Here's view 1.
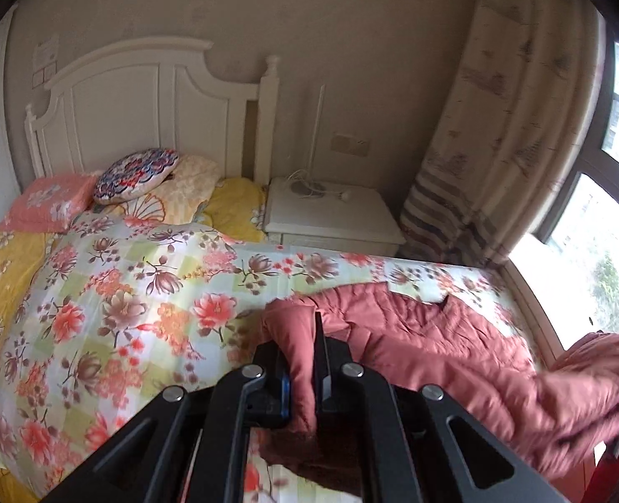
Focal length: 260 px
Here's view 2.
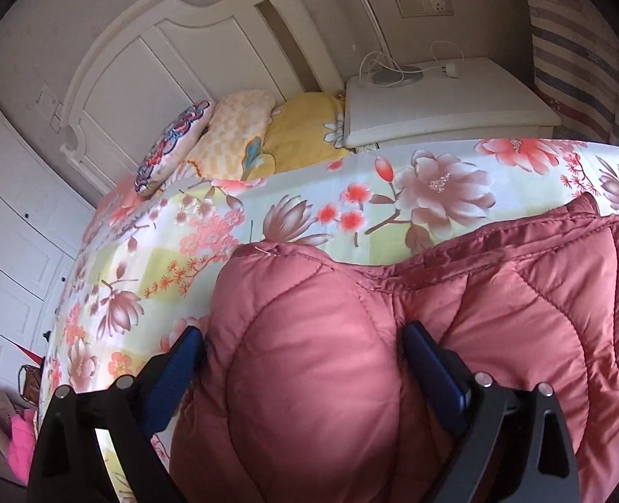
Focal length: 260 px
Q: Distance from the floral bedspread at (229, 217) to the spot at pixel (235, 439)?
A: 210 millimetres.
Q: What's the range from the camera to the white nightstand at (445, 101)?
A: 450 millimetres.
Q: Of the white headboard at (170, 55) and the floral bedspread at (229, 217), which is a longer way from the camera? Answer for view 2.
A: The white headboard.
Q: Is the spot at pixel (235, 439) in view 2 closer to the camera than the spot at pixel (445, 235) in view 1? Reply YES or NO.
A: YES.
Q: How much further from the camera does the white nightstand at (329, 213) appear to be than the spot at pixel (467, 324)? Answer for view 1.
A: 550 millimetres.
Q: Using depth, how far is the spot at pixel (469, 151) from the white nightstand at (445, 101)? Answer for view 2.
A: 418 millimetres.
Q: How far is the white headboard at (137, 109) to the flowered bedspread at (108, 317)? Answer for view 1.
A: 1002 millimetres.
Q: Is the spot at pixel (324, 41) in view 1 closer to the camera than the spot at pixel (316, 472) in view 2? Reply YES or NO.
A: NO.
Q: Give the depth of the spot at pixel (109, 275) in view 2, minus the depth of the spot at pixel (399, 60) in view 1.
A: -592 millimetres.
